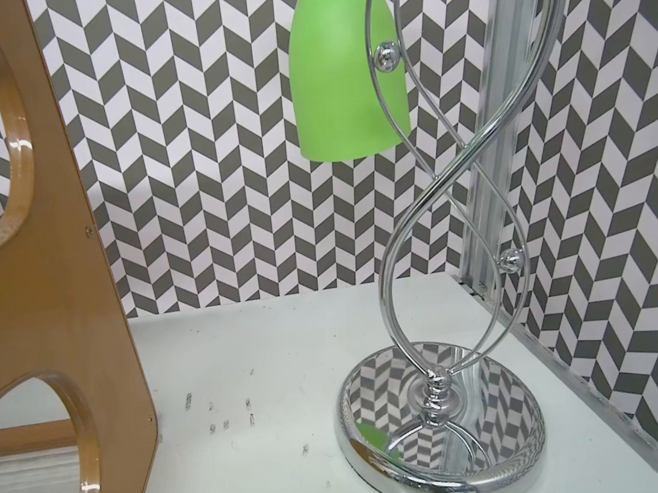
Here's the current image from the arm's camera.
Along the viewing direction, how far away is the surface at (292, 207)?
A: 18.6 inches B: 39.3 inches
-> A
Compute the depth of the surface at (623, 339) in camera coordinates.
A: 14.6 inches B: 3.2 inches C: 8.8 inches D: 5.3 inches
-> A
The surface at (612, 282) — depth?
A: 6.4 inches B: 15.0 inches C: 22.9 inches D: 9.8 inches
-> B
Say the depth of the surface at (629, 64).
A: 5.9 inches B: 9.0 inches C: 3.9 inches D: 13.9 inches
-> D
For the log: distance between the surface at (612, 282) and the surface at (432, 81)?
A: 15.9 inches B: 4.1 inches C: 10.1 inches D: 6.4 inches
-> C
